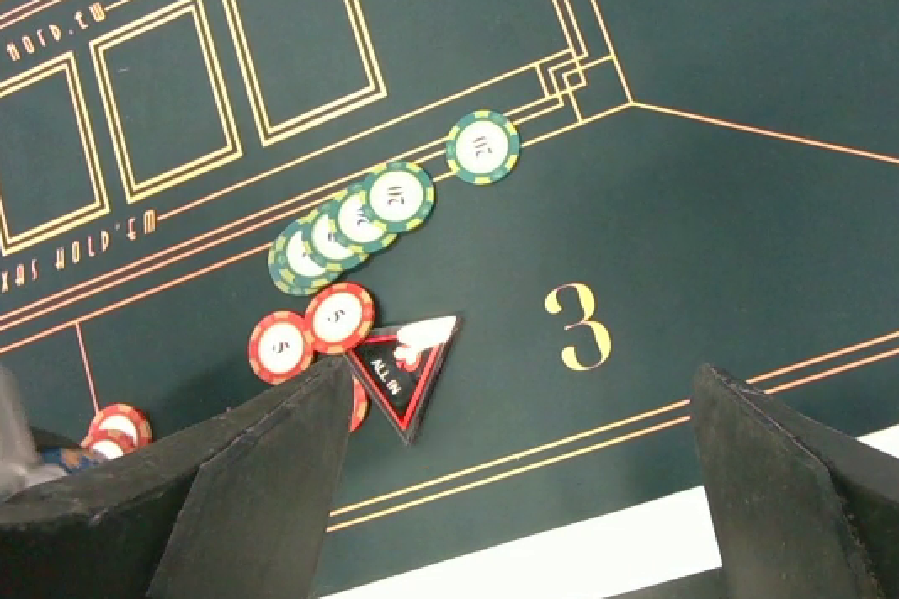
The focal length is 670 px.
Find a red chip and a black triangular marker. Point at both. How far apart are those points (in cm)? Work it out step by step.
Red chip: at (340, 315), depth ~ 34.9 cm
Black triangular marker: at (396, 362), depth ~ 34.4 cm
Difference in the image plane ~ 3.9 cm
Depth difference = 34.9 - 34.4 = 0.5 cm
Total distance = sqrt(difference in the image plane**2 + depth difference**2) = sqrt(3.9**2 + 0.5**2) = 3.9 cm
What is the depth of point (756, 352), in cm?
31.9
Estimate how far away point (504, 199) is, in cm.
34.7
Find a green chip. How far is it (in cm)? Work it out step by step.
Location: (482, 142)
Edge pixels: (483, 110), (483, 184)
Size in pixels = 184 - 110 = 74 px
Physical size ~ 4.0 cm
Distance from the camera = focal length * physical size / size in pixels = 670 * 4.0 / 74 = 36.2 cm
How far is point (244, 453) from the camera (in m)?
0.093
